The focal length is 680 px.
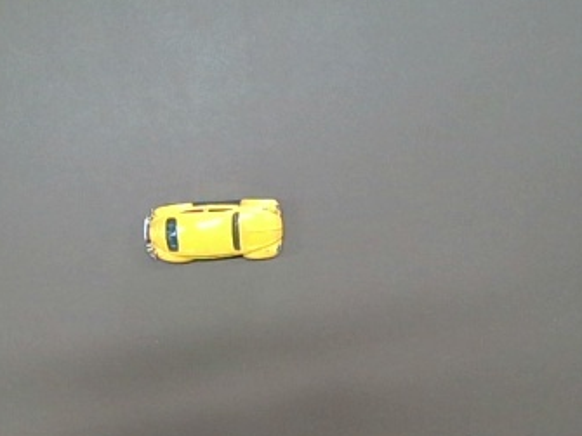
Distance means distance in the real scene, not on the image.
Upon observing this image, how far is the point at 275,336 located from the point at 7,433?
0.804ft

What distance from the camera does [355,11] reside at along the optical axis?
0.554 m

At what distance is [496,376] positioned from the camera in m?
0.583

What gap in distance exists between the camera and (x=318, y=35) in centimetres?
55.2

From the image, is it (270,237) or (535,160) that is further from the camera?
(535,160)

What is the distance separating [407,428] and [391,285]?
12.6cm

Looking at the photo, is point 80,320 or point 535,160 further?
point 535,160

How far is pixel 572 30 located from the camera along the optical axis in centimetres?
57.4

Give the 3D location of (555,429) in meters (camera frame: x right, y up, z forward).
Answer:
(0.229, -0.185, 0.591)

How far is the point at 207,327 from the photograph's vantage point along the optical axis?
0.554 metres

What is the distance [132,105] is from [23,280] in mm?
169

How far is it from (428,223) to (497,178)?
0.217 ft

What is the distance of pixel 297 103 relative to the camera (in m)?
0.553

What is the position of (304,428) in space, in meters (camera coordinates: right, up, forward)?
(0.012, -0.181, 0.567)

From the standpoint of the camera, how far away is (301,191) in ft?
1.828

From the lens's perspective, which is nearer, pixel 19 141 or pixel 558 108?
pixel 19 141

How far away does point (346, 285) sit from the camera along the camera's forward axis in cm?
56.5

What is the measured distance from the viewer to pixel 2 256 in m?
0.532

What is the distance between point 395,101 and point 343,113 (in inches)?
1.67

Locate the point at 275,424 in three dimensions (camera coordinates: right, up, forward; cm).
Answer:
(-1.3, -17.7, 56.4)

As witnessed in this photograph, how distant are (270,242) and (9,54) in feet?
0.828
